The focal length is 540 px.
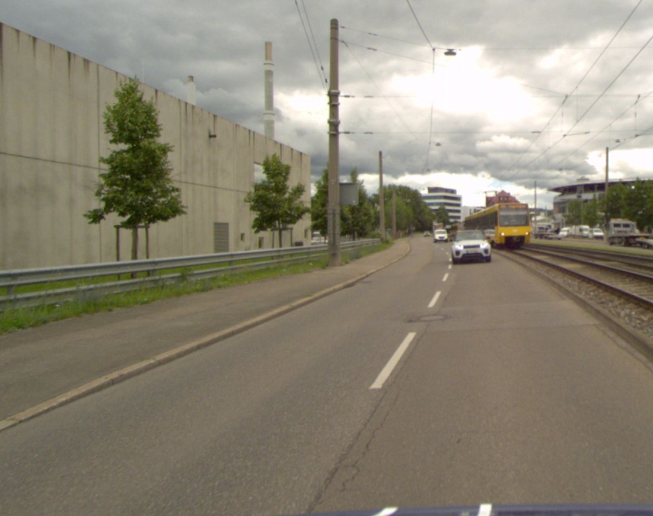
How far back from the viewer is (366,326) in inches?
405

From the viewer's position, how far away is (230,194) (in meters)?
31.2

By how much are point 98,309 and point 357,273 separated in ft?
36.9

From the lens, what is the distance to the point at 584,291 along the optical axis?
11.7 m

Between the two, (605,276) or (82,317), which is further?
(605,276)

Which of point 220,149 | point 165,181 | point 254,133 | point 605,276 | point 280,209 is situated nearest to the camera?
point 605,276

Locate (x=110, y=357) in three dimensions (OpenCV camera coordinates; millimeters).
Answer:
(-2758, 1365, 8778)

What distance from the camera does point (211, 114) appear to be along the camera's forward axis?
29197mm

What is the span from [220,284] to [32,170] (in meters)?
6.66

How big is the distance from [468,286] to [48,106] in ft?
46.2

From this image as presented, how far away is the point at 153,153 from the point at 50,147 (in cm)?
493

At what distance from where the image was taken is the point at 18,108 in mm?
18666

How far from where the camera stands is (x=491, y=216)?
44.0 metres

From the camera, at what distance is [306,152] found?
42652mm

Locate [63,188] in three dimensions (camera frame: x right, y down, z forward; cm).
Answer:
(-778, -226, 2030)

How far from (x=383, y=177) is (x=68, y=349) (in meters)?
65.3

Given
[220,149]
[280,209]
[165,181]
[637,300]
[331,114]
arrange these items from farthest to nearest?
[220,149], [280,209], [331,114], [165,181], [637,300]

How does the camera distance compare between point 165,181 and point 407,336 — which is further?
point 165,181

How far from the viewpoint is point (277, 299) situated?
579 inches

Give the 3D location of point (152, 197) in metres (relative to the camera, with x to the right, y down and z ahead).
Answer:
(-4.52, -1.74, 17.39)

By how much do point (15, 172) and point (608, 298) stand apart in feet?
55.2

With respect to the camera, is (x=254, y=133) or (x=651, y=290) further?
(x=254, y=133)

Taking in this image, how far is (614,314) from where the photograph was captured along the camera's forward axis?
8.43 m
